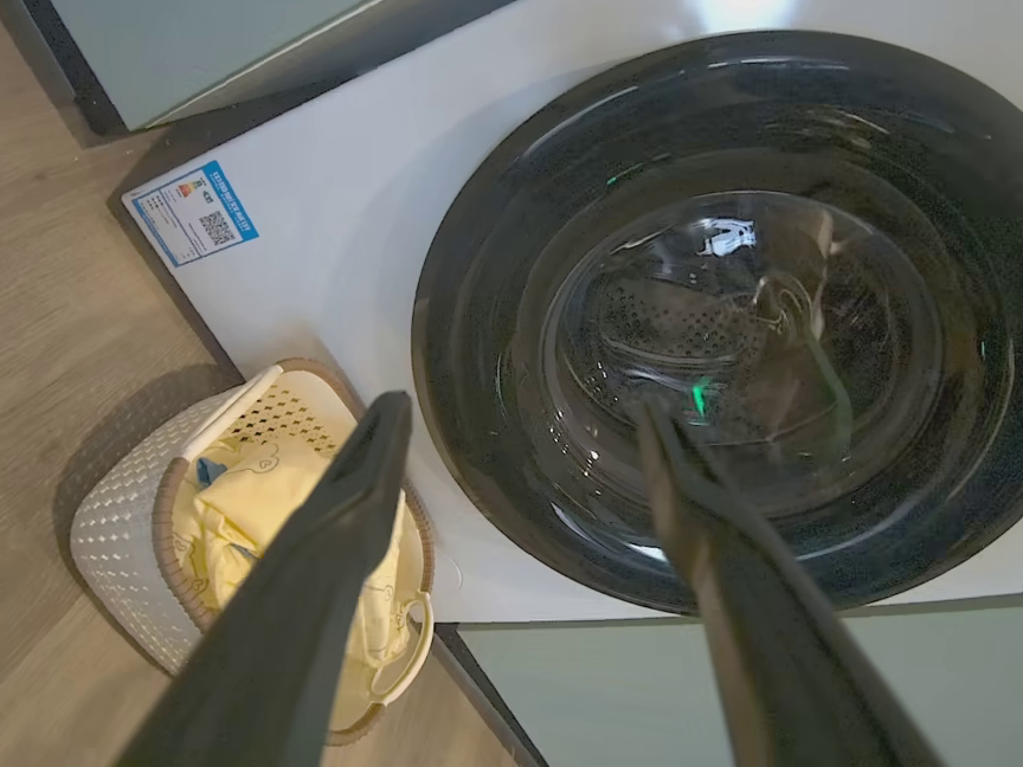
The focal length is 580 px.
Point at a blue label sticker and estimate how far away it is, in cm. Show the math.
Pixel: (194, 214)
Edge pixels: (175, 178), (211, 253)
Apparent size = √((211 - 175)² + (253 - 178)²) = 83 px
Actual size ≈ 7.0 cm
Distance = focal length · actual size / apparent size = 580 · 7.0 / 83 = 48.9 cm
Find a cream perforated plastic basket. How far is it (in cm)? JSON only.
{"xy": [295, 404], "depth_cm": 52.8}
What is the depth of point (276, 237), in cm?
49.6
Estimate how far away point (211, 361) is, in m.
0.596
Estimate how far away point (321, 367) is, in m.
0.529
